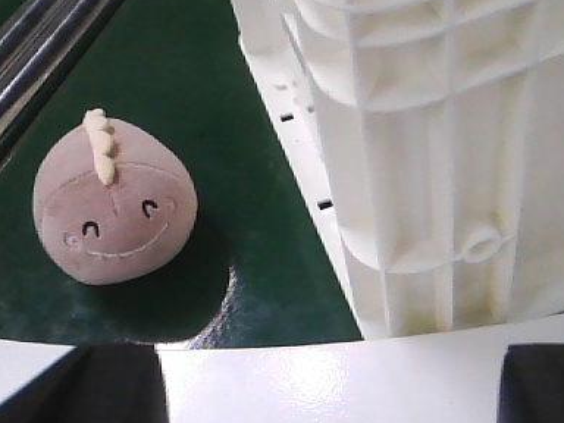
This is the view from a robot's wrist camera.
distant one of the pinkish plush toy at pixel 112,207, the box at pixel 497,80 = pinkish plush toy
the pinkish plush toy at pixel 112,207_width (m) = 0.085
